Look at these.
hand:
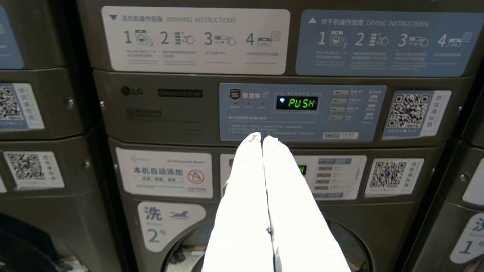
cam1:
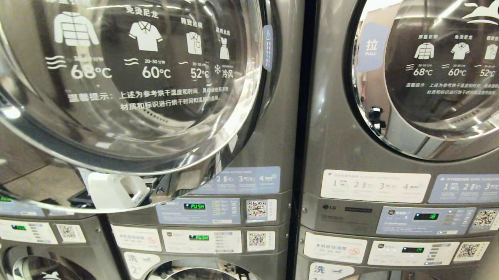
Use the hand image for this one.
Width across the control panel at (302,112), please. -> 10.1 centimeters.
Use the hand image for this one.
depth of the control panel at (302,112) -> 50.4 centimeters.
